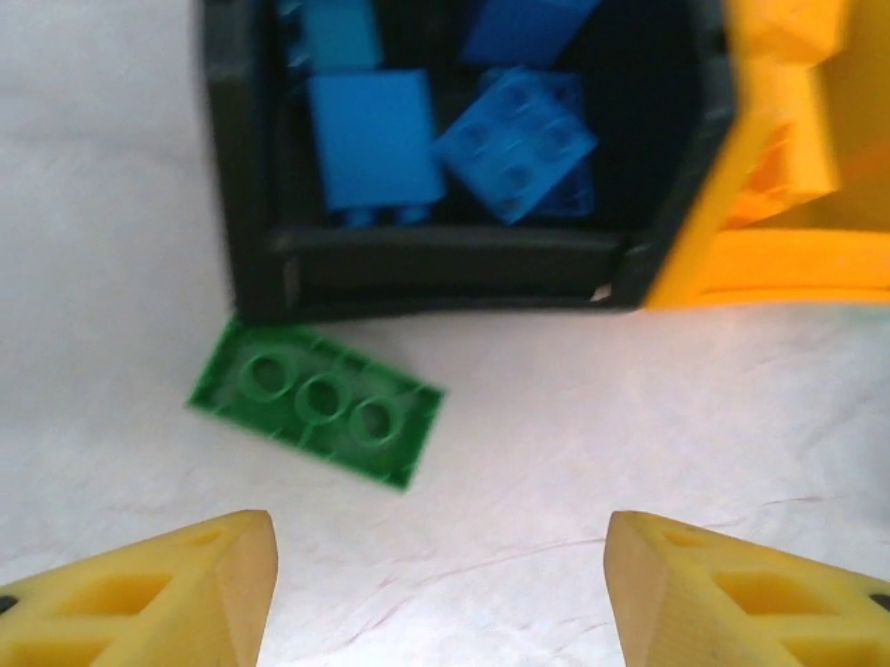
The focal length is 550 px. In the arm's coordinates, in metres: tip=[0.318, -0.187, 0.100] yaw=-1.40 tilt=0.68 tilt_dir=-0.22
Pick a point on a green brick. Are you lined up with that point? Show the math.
Green brick: pixel (317, 403)
Where the gripper would land if lowered straight down: (362, 489)
Offset right in the image ≈ -0.016 m
Offset up in the image ≈ 0.026 m
Image right, in the arm's axes = (cos(yaw), sin(yaw)) = (cos(-1.40), sin(-1.40)) = (0.170, -0.985)
Image up, in the arm's axes = (-sin(yaw), cos(yaw)) = (0.985, 0.170)
Move = offset right × image right + offset up × image up = -0.016 × (0.170, -0.985) + 0.026 × (0.985, 0.170) = (0.023, 0.020) m
Goal = tip + move = (0.318, -0.187) + (0.023, 0.020) = (0.341, -0.167) m
Length of the move = √(0.023² + 0.020²) = 0.030 m
Lined up (within 0.02 m)? 0.030 ≥ 0.02, so no
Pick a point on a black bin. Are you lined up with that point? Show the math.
Black bin: pixel (445, 264)
Where the gripper would land if lowered straight down: (362, 489)
Offset right in the image ≈ 0.015 m
Offset up in the image ≈ 0.061 m
Image right, in the arm's axes = (cos(yaw), sin(yaw)) = (cos(-1.40), sin(-1.40)) = (0.170, -0.985)
Image up, in the arm's axes = (-sin(yaw), cos(yaw)) = (0.985, 0.170)
Move = offset right × image right + offset up × image up = 0.015 × (0.170, -0.985) + 0.061 × (0.985, 0.170) = (0.063, -0.004) m
Goal = tip + move = (0.318, -0.187) + (0.063, -0.004) = (0.381, -0.191) m
Length of the move = √(0.063² + (-0.004)²) = 0.063 m
Lined up (within 0.02 m)? 0.063 ≥ 0.02, so no
